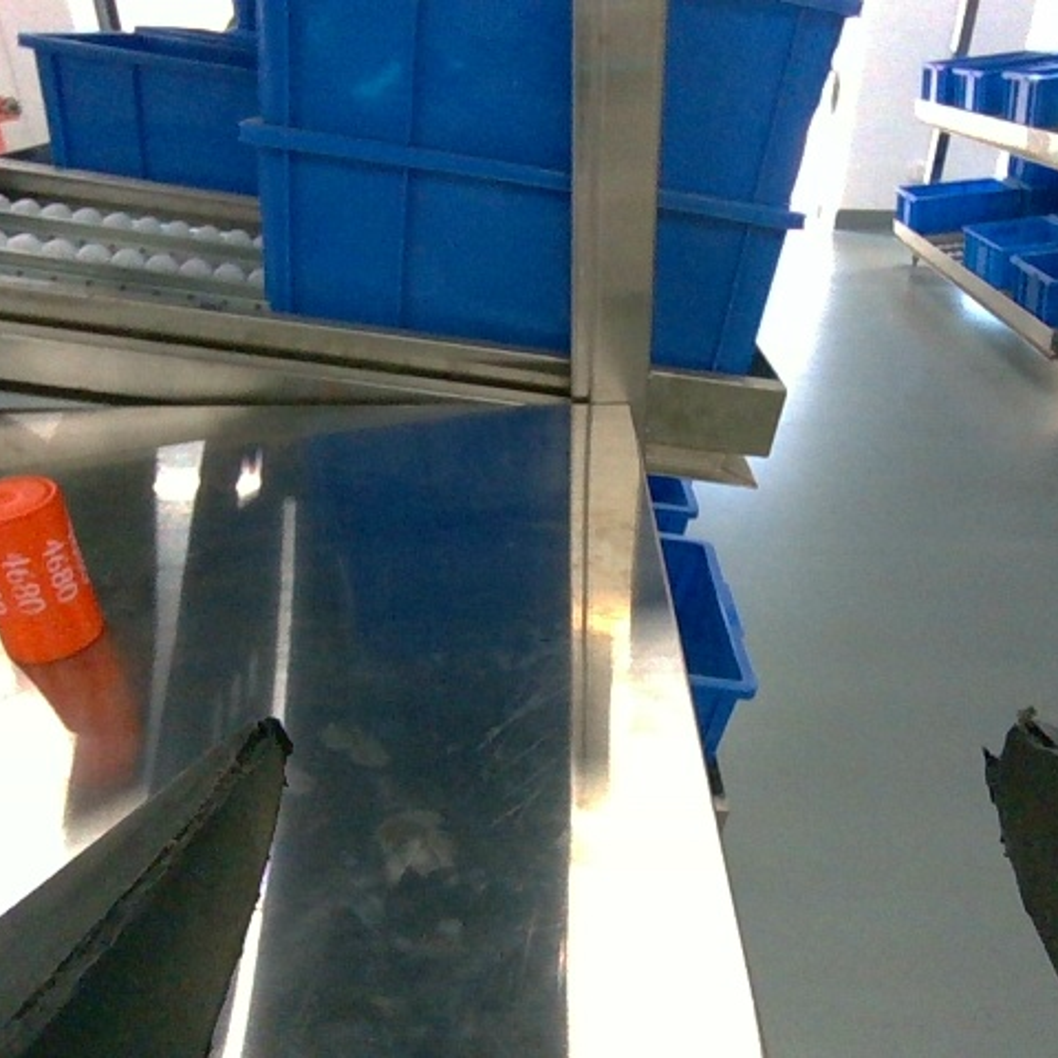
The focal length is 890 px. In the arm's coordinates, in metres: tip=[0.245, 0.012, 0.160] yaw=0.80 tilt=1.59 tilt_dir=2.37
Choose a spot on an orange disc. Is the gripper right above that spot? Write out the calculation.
Orange disc: pixel (14, 519)
Spot straight below the gripper: below the picture
Error right in the picture ≈ -0.260 m
Error up in the picture ≈ 0.281 m
Picture right, in the arm's axes = (cos(yaw), sin(yaw)) = (cos(0.80), sin(0.80)) = (0.697, 0.717)
Picture up, in the arm's axes = (-sin(yaw), cos(yaw)) = (-0.717, 0.697)
Move = error right × picture right + error up × picture up = -0.260 × (0.697, 0.717) + 0.281 × (-0.717, 0.697) = (-0.383, 0.009) m
New position = tip + move = (0.245, 0.012) + (-0.383, 0.009) = (-0.138, 0.021) m
Distance to move = √((-0.383)² + 0.009²) = 0.383 m
Lined up (within 0.02 m)? 0.383 ≥ 0.02, so no
